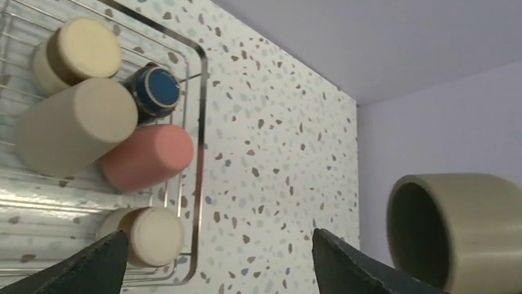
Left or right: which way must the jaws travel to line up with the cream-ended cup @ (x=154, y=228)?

Easy: left.

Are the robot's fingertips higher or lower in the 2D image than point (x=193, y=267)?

The robot's fingertips are higher in the 2D image.

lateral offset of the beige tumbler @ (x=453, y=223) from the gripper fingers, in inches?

Roughly 3.9 in right for the beige tumbler @ (x=453, y=223).

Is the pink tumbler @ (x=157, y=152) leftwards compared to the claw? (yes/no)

yes

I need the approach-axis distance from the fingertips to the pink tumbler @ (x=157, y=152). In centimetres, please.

Around 18.6 cm to go.

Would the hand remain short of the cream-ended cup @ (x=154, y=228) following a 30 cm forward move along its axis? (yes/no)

no

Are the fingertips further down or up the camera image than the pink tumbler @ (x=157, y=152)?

In the camera image, the fingertips appear further down.

